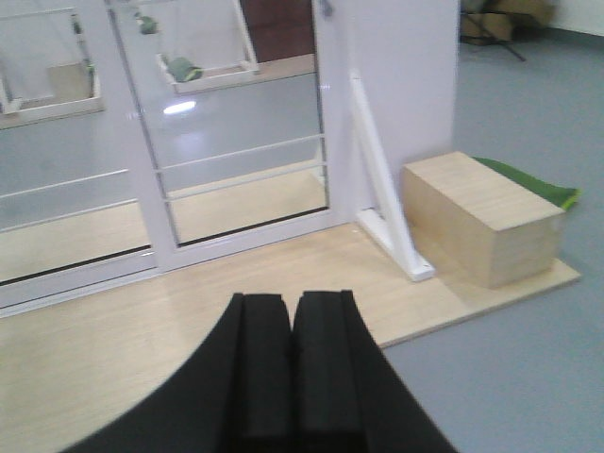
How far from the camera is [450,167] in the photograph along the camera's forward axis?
5.408 feet

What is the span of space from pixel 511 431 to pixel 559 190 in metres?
1.07

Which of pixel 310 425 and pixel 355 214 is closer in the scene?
pixel 310 425

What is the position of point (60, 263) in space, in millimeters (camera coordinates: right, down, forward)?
(-690, 174, 1385)

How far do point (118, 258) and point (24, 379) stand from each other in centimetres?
40.5

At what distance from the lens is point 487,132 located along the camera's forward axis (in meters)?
2.42

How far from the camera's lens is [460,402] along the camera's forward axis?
1.10 m

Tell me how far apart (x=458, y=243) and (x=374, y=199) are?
36.2 cm

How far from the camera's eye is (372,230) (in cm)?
164.8

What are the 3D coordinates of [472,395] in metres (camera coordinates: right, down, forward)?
(0.417, 0.450, 1.114)

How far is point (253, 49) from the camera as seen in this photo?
1331 millimetres

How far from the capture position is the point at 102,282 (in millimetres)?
1508

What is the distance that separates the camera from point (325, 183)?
1.67 metres

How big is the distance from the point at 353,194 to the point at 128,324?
0.87m

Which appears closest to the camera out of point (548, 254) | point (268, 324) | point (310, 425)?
point (310, 425)

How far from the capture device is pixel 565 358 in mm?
1188

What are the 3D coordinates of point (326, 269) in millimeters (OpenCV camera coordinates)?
(102, 212, 1535)

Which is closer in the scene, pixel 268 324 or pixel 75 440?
pixel 268 324

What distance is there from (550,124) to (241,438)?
2739mm

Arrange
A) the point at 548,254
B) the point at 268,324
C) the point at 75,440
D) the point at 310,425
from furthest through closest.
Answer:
the point at 548,254
the point at 75,440
the point at 268,324
the point at 310,425

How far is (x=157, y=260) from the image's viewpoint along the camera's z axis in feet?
5.03

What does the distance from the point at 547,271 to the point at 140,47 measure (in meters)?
1.32
